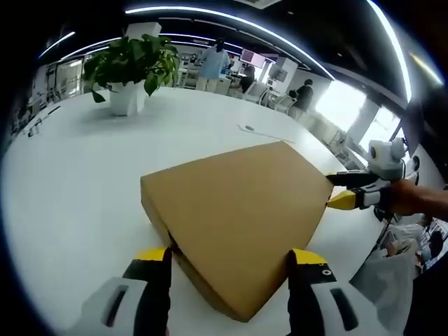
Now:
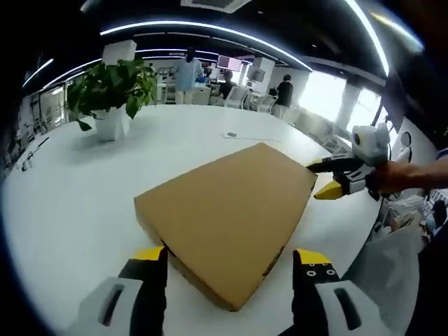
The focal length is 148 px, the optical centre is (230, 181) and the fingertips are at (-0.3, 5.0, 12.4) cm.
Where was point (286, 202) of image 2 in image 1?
[302, 207]
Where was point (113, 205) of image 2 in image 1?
[118, 183]
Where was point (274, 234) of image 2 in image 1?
[287, 239]
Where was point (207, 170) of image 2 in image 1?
[222, 160]
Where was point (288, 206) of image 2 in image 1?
[303, 211]
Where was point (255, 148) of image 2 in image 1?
[275, 145]
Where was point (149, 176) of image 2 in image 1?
[160, 158]
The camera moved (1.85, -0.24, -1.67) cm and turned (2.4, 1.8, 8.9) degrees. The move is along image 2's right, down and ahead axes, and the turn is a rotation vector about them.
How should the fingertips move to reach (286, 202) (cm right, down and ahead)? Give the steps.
Match in image 1: (302, 207)
Lens distortion: too large to triangulate
Depth: about 18.7 cm
Right of the camera: about 7.5 cm
Down from the camera: about 2.8 cm
Offset = (right, down, depth) - fingertips = (7.5, 2.8, 18.7) - (-0.3, 5.0, 12.4) = (7.8, -2.2, 6.3) cm
Between the fingers? no
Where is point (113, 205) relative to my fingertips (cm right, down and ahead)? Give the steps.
Match in image 1: (118, 183)
Lens distortion: too large to triangulate
Depth: about 22.0 cm
Right of the camera: about -22.9 cm
Down from the camera: about 4.6 cm
Offset = (right, down, depth) - fingertips = (-22.9, 4.6, 22.0) - (-0.3, 5.0, 12.4) = (-22.6, -0.4, 9.6) cm
Between the fingers? no
